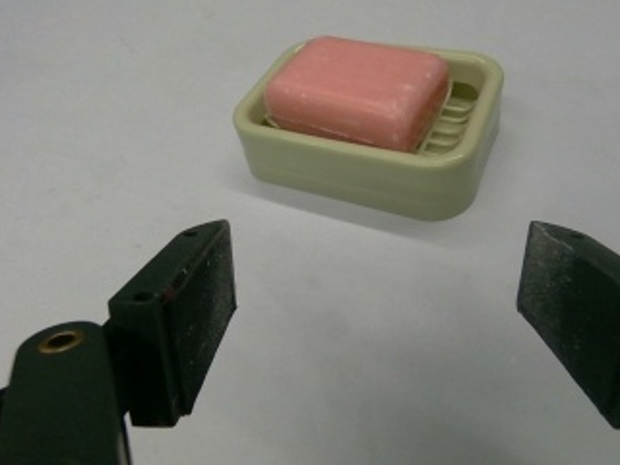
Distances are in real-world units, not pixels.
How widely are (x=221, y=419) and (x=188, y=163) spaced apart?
5.81 inches

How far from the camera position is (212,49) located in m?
0.326

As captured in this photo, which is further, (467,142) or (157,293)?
(467,142)

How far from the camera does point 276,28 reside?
0.325 metres

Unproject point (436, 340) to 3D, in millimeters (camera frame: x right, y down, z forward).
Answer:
(48, 41, 156)

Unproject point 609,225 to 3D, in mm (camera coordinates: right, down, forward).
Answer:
(126, -3, 167)

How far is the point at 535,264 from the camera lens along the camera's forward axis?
91 millimetres

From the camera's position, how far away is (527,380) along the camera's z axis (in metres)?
0.140

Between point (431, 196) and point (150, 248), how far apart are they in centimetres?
13.9

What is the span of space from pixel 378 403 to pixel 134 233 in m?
0.152

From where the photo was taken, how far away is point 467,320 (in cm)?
15.7

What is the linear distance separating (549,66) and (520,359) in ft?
0.588

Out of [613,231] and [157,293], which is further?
[613,231]

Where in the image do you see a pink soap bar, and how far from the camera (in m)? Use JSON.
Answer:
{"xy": [355, 90], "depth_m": 0.186}

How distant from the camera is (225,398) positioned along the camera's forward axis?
162 millimetres

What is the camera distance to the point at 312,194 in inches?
8.39

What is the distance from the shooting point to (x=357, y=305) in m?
0.172

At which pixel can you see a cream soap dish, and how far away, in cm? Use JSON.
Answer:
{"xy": [388, 181], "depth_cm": 18.1}

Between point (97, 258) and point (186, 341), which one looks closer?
point (186, 341)
